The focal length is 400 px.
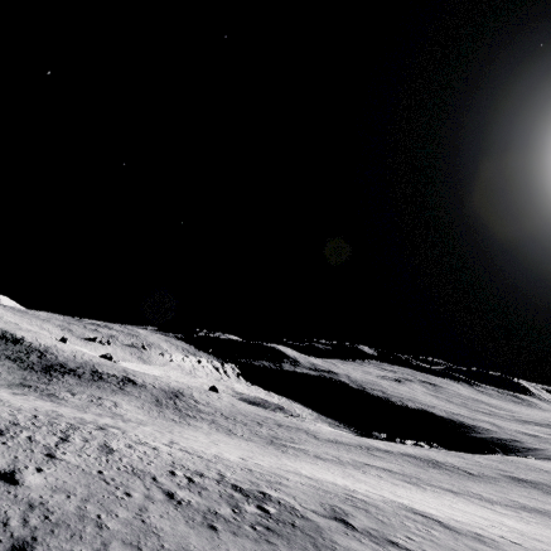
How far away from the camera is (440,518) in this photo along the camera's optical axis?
20.8 metres

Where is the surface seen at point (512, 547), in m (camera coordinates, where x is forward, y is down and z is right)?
(17.91, 11.98, 10.26)

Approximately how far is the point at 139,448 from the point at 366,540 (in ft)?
40.0

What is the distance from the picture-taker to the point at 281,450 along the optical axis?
127ft

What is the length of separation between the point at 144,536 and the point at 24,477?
17.6 ft

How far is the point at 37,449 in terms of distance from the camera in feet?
54.3

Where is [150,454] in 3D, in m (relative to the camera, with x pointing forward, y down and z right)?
(20.12, 9.20, -6.37)

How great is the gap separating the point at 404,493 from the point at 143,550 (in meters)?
22.4

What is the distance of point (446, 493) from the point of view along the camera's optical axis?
33496mm

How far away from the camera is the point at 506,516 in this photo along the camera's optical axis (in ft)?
93.2

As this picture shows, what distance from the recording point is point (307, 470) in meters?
27.9

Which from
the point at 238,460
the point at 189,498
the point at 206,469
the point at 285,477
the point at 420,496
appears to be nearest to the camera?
the point at 189,498

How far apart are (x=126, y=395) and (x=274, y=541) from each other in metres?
49.7

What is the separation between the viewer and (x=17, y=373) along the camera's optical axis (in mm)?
58552

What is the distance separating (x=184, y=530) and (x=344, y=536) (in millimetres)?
5992

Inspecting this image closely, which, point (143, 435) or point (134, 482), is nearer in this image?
point (134, 482)

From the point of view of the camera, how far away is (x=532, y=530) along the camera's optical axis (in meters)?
24.7

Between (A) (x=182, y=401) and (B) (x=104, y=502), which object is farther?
(A) (x=182, y=401)

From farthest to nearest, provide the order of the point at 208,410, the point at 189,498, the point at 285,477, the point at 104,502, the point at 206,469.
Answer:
1. the point at 208,410
2. the point at 285,477
3. the point at 206,469
4. the point at 189,498
5. the point at 104,502

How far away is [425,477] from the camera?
133 feet

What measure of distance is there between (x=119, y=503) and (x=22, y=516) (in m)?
2.95

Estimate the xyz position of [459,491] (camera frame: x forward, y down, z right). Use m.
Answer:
(36.52, 19.48, 16.29)

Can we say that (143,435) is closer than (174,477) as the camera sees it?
No
